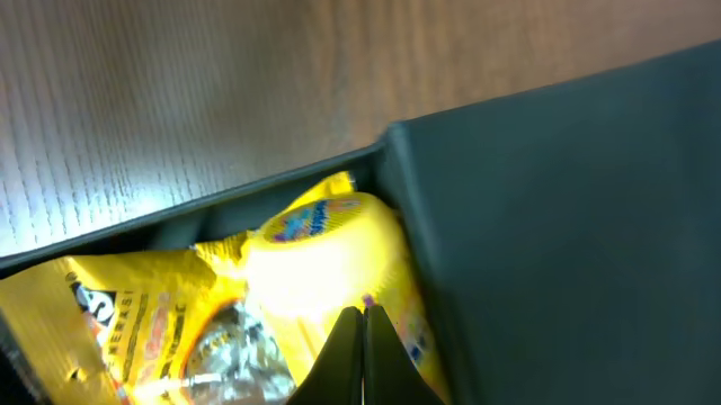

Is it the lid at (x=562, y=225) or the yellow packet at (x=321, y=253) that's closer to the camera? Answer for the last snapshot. the yellow packet
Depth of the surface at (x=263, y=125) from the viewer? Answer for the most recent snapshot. roughly 7.5 inches
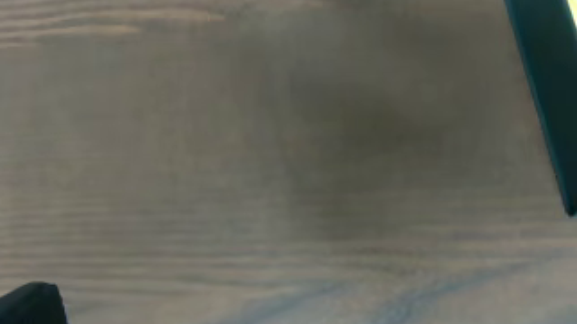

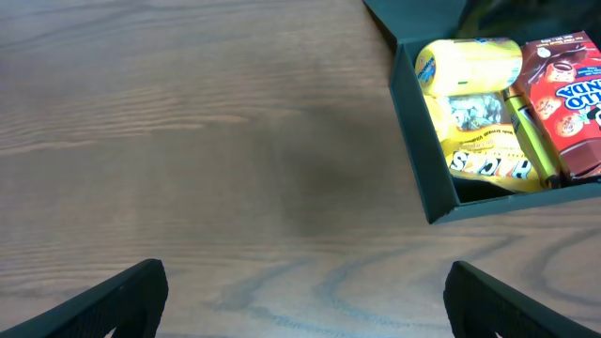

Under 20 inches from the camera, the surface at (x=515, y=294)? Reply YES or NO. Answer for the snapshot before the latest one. YES
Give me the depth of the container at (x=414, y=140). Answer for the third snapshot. roughly 13.1 inches
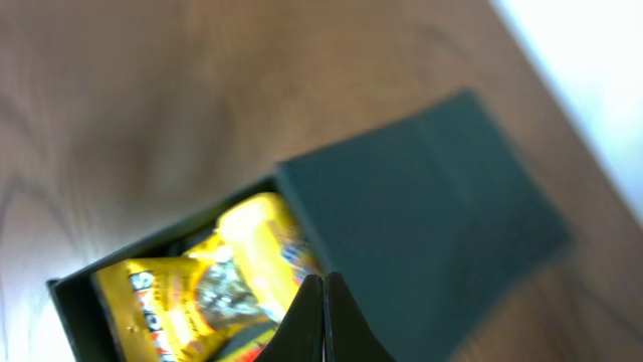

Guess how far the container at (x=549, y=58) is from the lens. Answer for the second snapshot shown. roughly 12.0 inches
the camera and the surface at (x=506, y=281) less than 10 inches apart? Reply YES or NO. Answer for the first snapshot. YES
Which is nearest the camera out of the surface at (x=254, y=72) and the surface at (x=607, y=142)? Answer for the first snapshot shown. the surface at (x=607, y=142)
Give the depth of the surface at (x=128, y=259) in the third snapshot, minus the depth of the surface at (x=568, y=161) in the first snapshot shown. 8.4 inches
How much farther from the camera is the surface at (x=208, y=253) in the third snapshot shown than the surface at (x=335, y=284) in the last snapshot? 10.4 inches
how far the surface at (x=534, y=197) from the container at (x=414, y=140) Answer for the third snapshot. roughly 4.7 inches
